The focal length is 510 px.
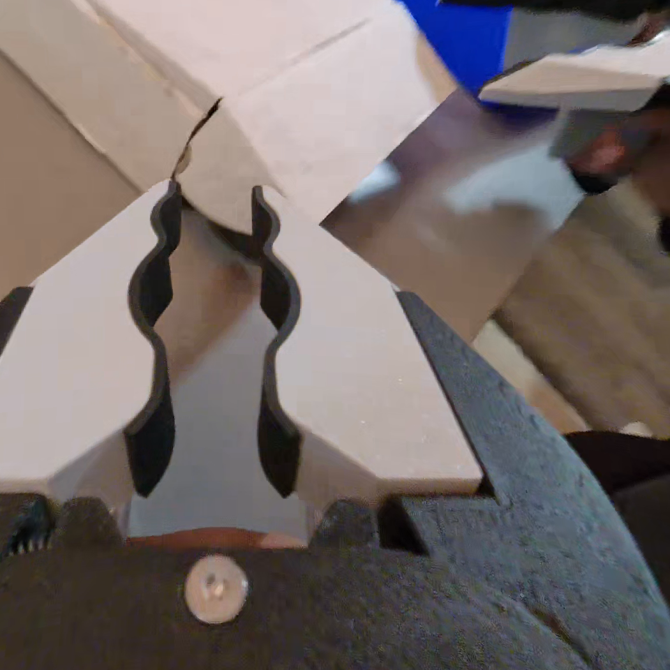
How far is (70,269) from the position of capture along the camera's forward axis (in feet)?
0.295

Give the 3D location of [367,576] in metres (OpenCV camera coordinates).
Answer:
(0.002, 0.023, 0.058)

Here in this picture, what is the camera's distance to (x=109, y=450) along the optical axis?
6.6cm

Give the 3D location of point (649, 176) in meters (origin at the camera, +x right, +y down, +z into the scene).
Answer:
(0.176, -0.098, 0.332)

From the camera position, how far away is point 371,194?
0.900 ft

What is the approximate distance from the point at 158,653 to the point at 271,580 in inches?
0.48

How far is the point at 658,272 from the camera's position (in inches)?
84.88

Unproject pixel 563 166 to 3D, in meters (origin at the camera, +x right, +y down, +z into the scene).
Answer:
(0.162, -0.130, 0.407)

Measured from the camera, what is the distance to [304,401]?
0.078 meters

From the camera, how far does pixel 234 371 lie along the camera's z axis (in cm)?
19.0

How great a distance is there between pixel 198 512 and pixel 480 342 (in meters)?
0.285

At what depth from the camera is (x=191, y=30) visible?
161 mm

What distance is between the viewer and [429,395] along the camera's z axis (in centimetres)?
8.3

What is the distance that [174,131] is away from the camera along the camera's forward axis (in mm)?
163
